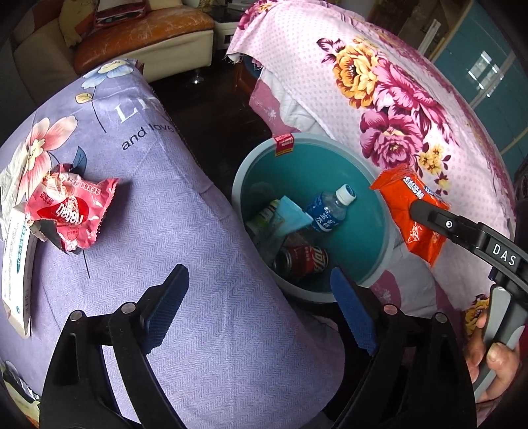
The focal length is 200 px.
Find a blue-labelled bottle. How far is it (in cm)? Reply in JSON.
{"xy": [327, 210], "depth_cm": 32.4}
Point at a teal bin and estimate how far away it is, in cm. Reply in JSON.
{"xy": [319, 164], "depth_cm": 31.8}
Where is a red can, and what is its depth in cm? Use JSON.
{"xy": [294, 262], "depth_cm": 33.4}
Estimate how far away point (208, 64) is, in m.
0.79
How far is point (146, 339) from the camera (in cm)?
6.1
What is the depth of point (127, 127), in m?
0.17
